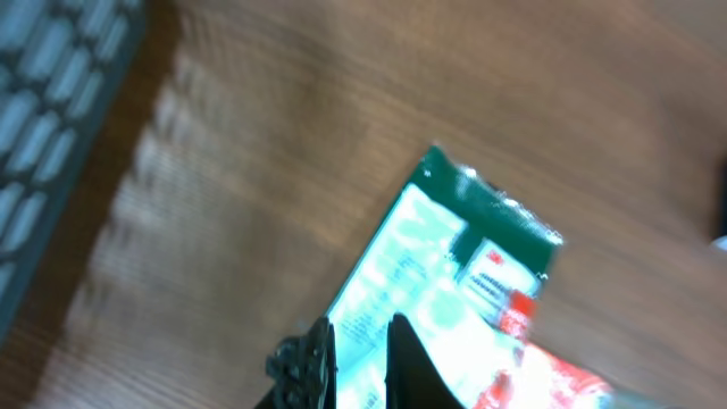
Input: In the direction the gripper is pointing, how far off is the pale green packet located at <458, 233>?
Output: 16.6 cm or so.
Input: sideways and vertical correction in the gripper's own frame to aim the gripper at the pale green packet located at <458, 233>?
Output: Move 7.0 cm right and 6.7 cm down.
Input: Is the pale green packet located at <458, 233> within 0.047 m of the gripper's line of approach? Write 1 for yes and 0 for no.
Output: 0
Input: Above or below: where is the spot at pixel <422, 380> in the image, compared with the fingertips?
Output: In the image, the spot at pixel <422, 380> is below the fingertips.
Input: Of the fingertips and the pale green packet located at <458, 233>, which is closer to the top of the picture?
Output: The pale green packet located at <458, 233> is nearer the top of the picture than the fingertips.
